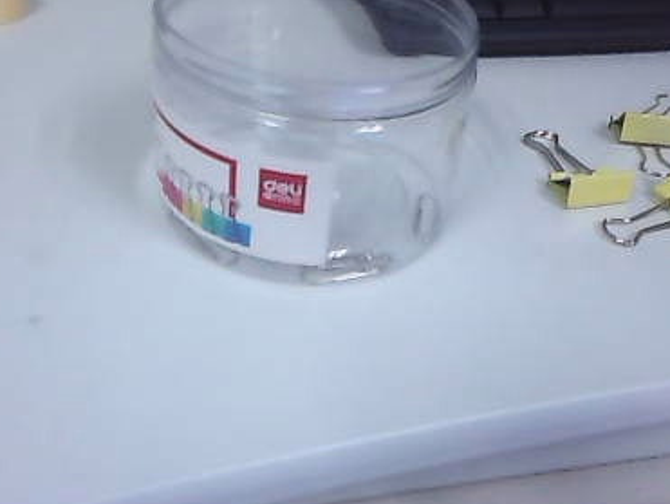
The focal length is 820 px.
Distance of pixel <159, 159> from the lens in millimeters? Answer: 251 mm.
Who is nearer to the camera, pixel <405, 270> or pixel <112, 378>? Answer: Pixel <112, 378>.
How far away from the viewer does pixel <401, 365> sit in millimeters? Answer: 226 mm.
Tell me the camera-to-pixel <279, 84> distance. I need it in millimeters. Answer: 212 mm.
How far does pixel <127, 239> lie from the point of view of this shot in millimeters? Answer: 255 mm.
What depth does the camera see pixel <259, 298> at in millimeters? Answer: 240 mm.
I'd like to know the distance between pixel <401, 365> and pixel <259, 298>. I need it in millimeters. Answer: 47 mm.
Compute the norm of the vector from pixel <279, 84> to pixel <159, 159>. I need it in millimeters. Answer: 57 mm.
